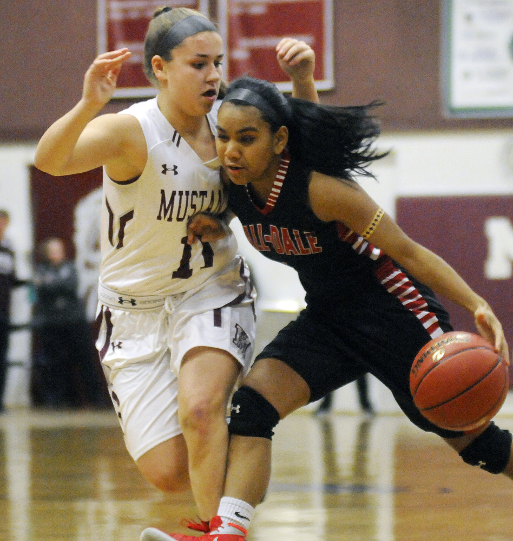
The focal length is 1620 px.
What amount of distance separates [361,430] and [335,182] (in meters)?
7.94

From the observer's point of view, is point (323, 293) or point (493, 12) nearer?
point (323, 293)

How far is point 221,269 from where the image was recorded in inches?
237

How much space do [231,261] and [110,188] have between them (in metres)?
0.65

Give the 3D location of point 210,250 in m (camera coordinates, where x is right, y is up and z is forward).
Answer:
(-0.17, 0.07, 5.87)

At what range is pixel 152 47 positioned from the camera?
224 inches

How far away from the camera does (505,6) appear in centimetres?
1583

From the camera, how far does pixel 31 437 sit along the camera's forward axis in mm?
12734

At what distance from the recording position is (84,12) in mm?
17437

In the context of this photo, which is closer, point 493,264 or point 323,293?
point 323,293

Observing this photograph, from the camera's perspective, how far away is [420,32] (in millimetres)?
16172

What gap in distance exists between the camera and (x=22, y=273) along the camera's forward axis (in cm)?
1706

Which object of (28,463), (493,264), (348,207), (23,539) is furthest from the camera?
(493,264)

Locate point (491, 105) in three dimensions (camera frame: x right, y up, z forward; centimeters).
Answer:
(232, 163, 1603)

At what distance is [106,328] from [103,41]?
37.5 ft

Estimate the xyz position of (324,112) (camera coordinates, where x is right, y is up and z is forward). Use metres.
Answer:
(0.23, 0.53, 5.45)

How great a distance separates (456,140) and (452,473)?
708 centimetres

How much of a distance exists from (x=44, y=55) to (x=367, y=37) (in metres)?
3.61

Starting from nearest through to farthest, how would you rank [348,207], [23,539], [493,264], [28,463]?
[348,207] < [23,539] < [28,463] < [493,264]

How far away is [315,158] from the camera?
5465 millimetres

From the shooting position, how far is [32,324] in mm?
16531

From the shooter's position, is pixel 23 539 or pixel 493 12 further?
pixel 493 12

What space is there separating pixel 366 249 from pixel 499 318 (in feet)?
33.0
